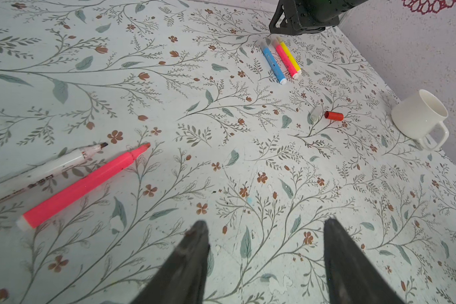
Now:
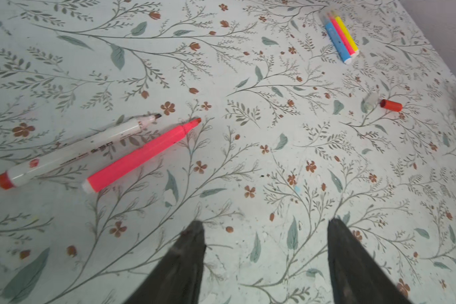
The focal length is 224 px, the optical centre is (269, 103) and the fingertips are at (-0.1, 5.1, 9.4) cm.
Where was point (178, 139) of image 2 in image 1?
[126, 166]
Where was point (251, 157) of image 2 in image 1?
[203, 175]
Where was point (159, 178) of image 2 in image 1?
[106, 206]
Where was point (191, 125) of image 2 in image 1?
[140, 151]
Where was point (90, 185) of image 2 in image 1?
[26, 222]
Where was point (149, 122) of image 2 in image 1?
[95, 151]
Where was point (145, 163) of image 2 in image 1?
[89, 193]
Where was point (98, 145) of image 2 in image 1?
[36, 179]
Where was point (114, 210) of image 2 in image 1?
[54, 245]
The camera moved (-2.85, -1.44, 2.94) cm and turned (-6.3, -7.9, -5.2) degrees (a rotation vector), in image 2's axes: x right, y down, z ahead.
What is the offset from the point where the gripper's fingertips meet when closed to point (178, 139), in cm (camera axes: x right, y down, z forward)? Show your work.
Match in image 1: (126, 166)
Lens distortion: small
Without the rotation = (126, 166) rotated by (6.3, 7.9, 5.2) degrees = (165, 126)
Parallax in x = 165 − 178 = -13 px
Pixels from centre = 165 − 269 = -104 px
Depth = (focal length × move right − pixels from centre × move ahead) / parallax = (224 × (-2.85) − (-104) × 2.94) / (-13) = (-638.4 − (-305.76)) / (-13) = -332.64 / (-13) = 25.6 cm
Right of the camera ≈ -10.3 cm
Down from the camera ≈ 3.8 cm
From the fingertips = (right, down, depth) − fingertips = (-10.3, 3.8, 25.6) − (-0.1, 5.1, 9.4) = (-10.2, -1.3, 16.2) cm
Would the fingertips close on that exact spot? no
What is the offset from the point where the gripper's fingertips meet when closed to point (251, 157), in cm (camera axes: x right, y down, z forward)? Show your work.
Match in image 1: (203, 175)
Lens distortion: small
Without the rotation = (203, 175) rotated by (6.3, 7.9, 5.2) degrees = (232, 142)
Parallax in x = 232 − 251 = -19 px
Pixels from centre = 232 − 269 = -37 px
Depth = (focal length × move right − pixels from centre × move ahead) / parallax = (224 × (-2.85) − (-37) × 2.94) / (-19) = (-638.4 − (-108.78)) / (-19) = -529.62 / (-19) = 27.9 cm
Right of the camera ≈ -2.1 cm
Down from the camera ≈ 6.2 cm
From the fingertips = (right, down, depth) − fingertips = (-2.1, 6.2, 27.9) − (-0.1, 5.1, 9.4) = (-2.0, 1.1, 18.5) cm
Would the fingertips close on that exact spot? no
